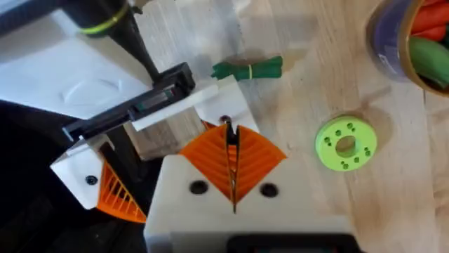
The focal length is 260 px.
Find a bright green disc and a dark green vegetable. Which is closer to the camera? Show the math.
Bright green disc: at (345, 143), depth: about 40.6 cm
Dark green vegetable: at (247, 68), depth: about 34.9 cm
Compare the depths: 34.9 < 40.6
Answer: dark green vegetable
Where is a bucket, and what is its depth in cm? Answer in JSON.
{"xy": [392, 53], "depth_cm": 28.9}
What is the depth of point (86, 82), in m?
0.15
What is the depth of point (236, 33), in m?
0.35
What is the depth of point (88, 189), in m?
0.23
